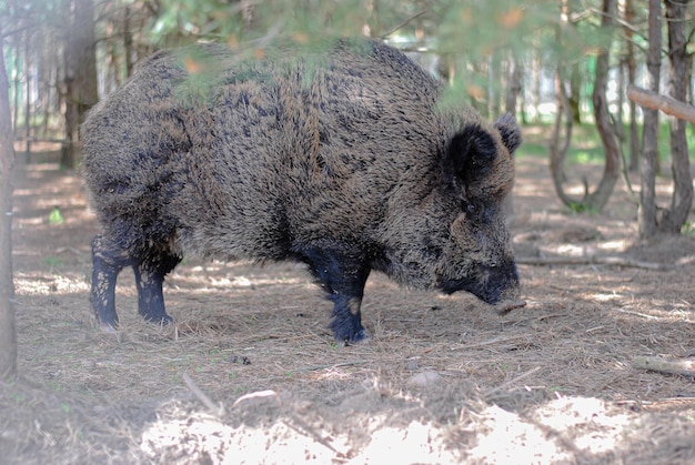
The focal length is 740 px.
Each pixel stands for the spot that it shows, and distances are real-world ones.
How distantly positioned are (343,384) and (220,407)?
2.62ft

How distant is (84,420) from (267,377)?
1.14 metres

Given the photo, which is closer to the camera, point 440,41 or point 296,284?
point 440,41

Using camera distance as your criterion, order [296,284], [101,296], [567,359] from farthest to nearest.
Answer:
[296,284] → [101,296] → [567,359]

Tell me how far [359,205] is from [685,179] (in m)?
4.56

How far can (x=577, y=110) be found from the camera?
1653cm

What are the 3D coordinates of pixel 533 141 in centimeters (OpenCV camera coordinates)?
(514, -252, 2042)

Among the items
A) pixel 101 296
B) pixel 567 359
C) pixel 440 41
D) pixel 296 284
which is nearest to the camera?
pixel 440 41

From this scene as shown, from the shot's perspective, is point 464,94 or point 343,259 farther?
point 343,259

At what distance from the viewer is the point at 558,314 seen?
5895 millimetres

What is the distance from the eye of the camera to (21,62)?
13.4 metres

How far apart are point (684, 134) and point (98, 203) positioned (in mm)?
6121

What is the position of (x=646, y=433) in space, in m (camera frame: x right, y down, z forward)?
(1.38, 0.93, 3.41)

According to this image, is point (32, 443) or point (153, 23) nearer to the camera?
point (32, 443)

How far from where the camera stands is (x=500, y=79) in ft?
9.50

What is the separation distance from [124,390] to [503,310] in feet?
8.96

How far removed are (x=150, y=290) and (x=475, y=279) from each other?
2593mm

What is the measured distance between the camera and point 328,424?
3594 mm

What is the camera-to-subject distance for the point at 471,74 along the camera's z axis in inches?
121

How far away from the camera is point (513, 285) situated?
17.9 ft

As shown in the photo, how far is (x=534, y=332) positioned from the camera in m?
5.45

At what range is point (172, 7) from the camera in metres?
3.64

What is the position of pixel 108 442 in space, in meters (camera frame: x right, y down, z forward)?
(-1.13, 0.99, 3.50)
